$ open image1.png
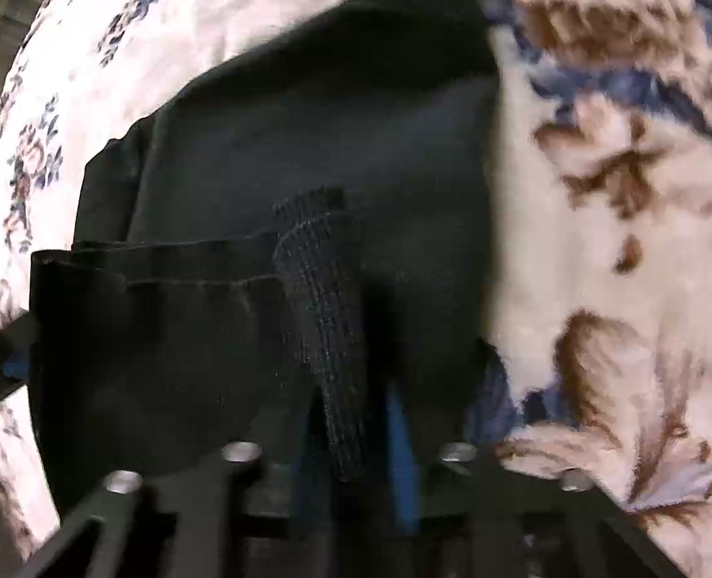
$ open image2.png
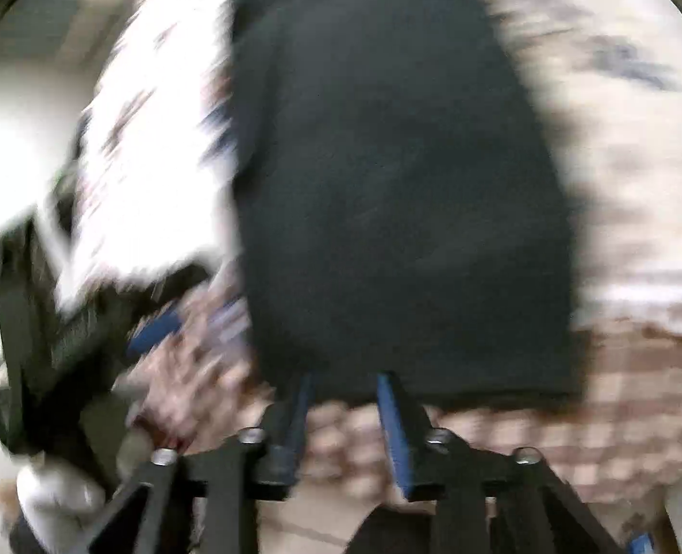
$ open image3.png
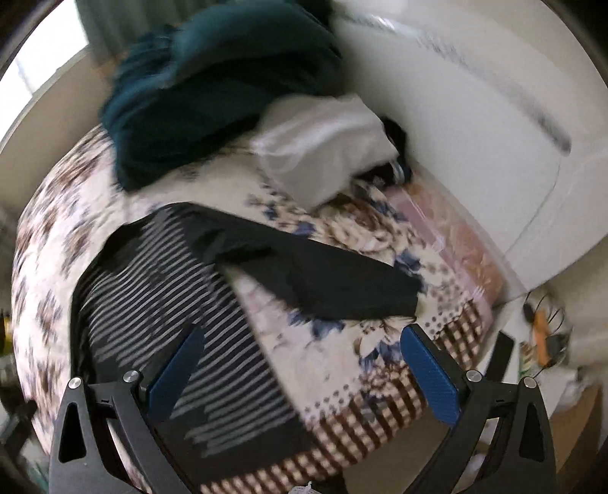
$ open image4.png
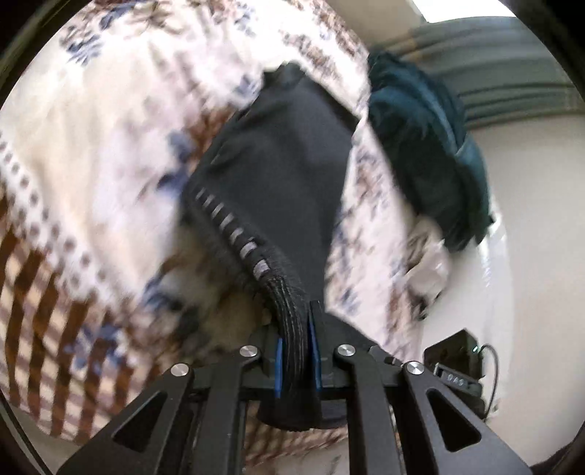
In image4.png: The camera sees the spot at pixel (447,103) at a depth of 67 cm.
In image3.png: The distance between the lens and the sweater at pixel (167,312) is 34 cm.
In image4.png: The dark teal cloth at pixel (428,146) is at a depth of 62 cm.
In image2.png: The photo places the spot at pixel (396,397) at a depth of 10 cm.
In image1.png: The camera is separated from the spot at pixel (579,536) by 5 cm.
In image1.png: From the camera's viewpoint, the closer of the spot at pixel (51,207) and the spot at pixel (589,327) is the spot at pixel (589,327).
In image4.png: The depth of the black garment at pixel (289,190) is 29 cm.
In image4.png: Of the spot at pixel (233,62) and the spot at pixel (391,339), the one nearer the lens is the spot at pixel (233,62).
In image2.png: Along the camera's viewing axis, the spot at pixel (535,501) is 5 cm out.
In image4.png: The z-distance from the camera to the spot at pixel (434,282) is 75 cm.
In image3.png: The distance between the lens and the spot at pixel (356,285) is 35 cm.
